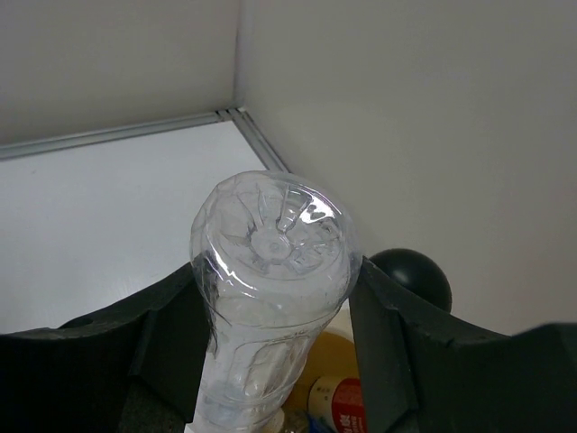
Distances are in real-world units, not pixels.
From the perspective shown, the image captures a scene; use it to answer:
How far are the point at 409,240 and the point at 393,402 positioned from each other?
532 millimetres

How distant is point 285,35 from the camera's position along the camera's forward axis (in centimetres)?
73.0

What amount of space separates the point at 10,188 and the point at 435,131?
76.1cm

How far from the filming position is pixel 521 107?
0.382m

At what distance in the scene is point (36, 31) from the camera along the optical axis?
657 mm

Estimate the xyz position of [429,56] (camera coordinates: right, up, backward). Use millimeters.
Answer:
(174, 207, -460)

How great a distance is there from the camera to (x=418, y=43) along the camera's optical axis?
468 millimetres

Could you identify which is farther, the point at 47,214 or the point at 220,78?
the point at 220,78

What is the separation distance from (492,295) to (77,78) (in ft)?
2.898

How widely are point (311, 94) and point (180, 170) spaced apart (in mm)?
331

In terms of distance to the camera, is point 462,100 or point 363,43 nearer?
point 462,100

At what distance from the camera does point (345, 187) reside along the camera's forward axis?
69.4 cm

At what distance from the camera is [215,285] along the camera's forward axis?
121mm

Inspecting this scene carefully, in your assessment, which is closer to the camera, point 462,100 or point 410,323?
point 410,323

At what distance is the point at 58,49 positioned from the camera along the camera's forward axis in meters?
0.695

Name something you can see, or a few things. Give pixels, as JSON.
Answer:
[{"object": "clear bottle", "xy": [270, 262]}, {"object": "black ball ear", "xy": [414, 278]}, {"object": "red-labelled bottle", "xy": [343, 408]}]

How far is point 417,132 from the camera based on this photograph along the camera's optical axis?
51.0cm

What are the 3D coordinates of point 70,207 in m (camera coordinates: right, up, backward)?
(-0.430, 0.013, -0.667)
